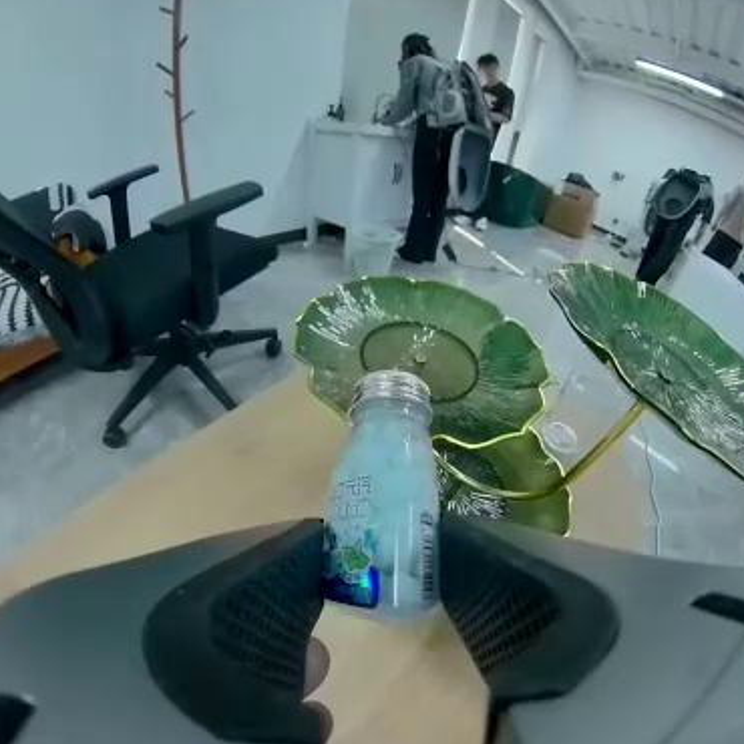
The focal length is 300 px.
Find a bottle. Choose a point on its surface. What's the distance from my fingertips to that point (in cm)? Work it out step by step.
Where the fingertips would meet: at (401, 505), depth ≈ 11.0 cm
Bottle: at (381, 517), depth ≈ 8.9 cm
Forward = object depth - fingertip depth = 8.9 - 11.0 = -2.1 cm
Right of the fingertips ≈ -0.8 cm
Down from the fingertips ≈ -0.6 cm
Straight-line distance = √(forward² + right² + down²) = √((-2.1)² + (-0.8)² + (-0.6)²) = 2.3 cm
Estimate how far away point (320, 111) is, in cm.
153.0
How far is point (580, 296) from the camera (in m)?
0.150
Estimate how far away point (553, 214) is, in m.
3.564
